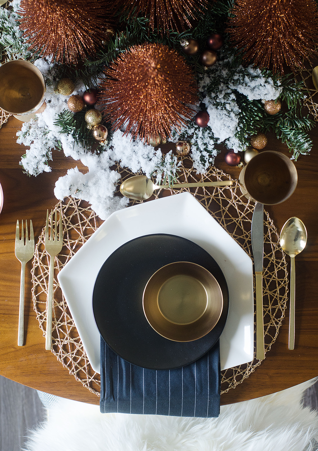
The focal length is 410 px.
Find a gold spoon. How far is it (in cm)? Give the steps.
Position in the image: (292, 249)
Opposite edges: (291, 349), (293, 216)
Size in pixels = sqrt((293 - 291)^2 + (349 - 216)^2) = 133 px
True size: about 20.2 cm
Depth = focal length * true size / size in pixels = 410 * 20.2 / 133 = 62.3 cm
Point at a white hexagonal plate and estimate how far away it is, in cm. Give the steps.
Position in the image: (172, 223)
Opposite edges: (75, 255), (252, 283)
Size in pixels = sqrt((252 - 75)^2 + (283 - 255)^2) = 179 px
True size: about 26.4 cm
Depth = focal length * true size / size in pixels = 410 * 26.4 / 179 = 60.5 cm
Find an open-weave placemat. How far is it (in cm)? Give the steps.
Position in the image: (219, 209)
Opposite edges: (33, 298), (277, 244)
Size in pixels = sqrt((277 - 33)^2 + (298 - 244)^2) = 250 px
True size: about 38.4 cm
Depth = focal length * true size / size in pixels = 410 * 38.4 / 250 = 63.0 cm
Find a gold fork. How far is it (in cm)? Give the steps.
Position in the image: (52, 253)
Opposite edges: (48, 349), (55, 212)
Size in pixels = sqrt((55 - 48)^2 + (349 - 212)^2) = 137 px
True size: about 20.9 cm
Depth = focal length * true size / size in pixels = 410 * 20.9 / 137 = 62.5 cm
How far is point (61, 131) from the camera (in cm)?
62.8
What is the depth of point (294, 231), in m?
0.62
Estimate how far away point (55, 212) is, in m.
0.64
